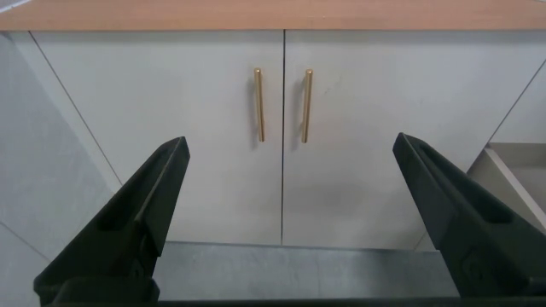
From the camera, how far is the cabinet doors near (277,128)? Approximately 50 cm
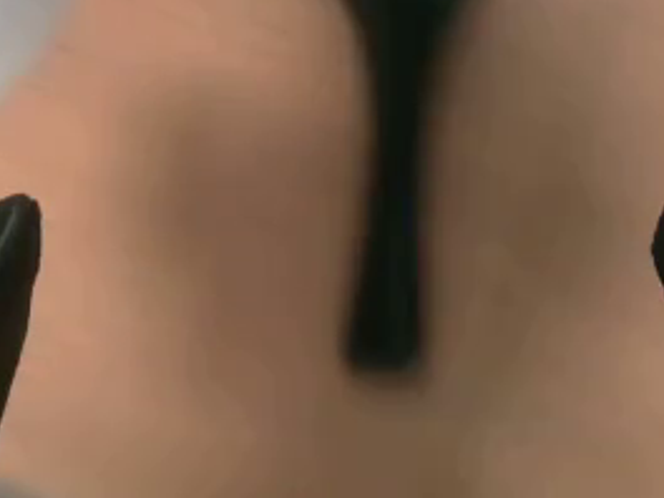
From the camera, how far is the black spoon near (393,121)? Approximately 22 cm
